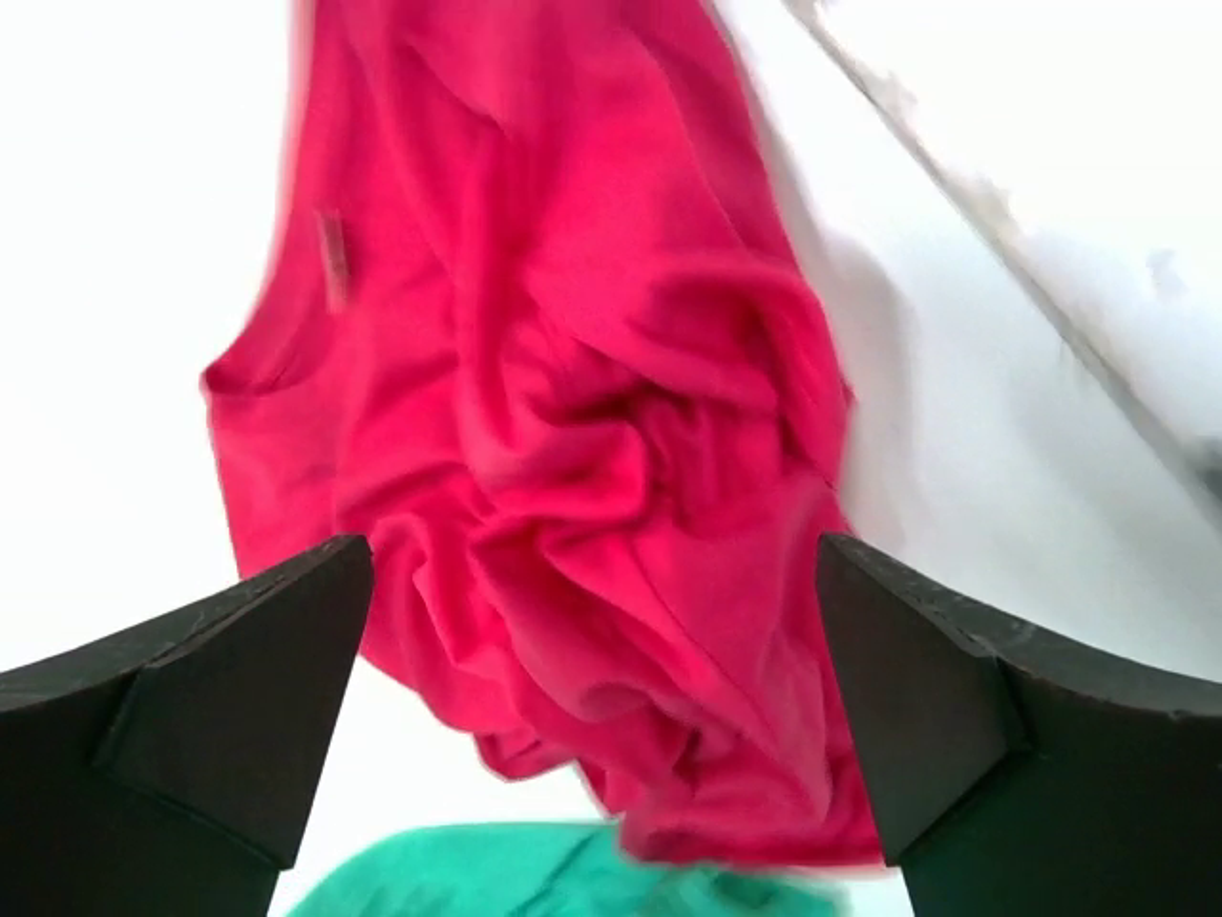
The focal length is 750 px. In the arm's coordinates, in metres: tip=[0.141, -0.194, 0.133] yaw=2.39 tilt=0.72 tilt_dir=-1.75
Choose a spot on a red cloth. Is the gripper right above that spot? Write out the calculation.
Red cloth: at (541, 367)
Where the gripper would land: (712, 452)
Offset right in the image ≈ -0.047 m
Offset up in the image ≈ 0.024 m
Image right, in the arm's axes = (cos(yaw), sin(yaw)) = (cos(2.39), sin(2.39)) = (-0.731, 0.683)
Image up, in the arm's axes = (-sin(yaw), cos(yaw)) = (-0.683, -0.731)
Move = offset right · image right + offset up · image up = -0.047 · (-0.731, 0.683) + 0.024 · (-0.683, -0.731) = (0.018, -0.050) m
Goal = tip + move = (0.141, -0.194) + (0.018, -0.050) = (0.159, -0.244) m
Distance to move = √(0.018² + (-0.050)²) = 0.053 m
Lined up (within 0.02 m)? 0.053 ≥ 0.02, so no
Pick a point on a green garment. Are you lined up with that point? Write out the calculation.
Green garment: at (464, 870)
Where the gripper would land: (712, 452)
Offset right in the image ≈ -0.139 m
Offset up in the image ≈ -0.252 m
Image right, in the arm's axes = (cos(yaw), sin(yaw)) = (cos(2.39), sin(2.39)) = (-0.731, 0.683)
Image up, in the arm's axes = (-sin(yaw), cos(yaw)) = (-0.683, -0.731)
Move = offset right · image right + offset up · image up = -0.139 · (-0.731, 0.683) + (-0.252) · (-0.683, -0.731) = (0.274, 0.089) m
Goal = tip + move = (0.141, -0.194) + (0.274, 0.089) = (0.415, -0.105) m
Distance to move = √(0.274² + 0.089²) = 0.288 m
Lined up (within 0.02 m)? 0.288 ≥ 0.02, so no
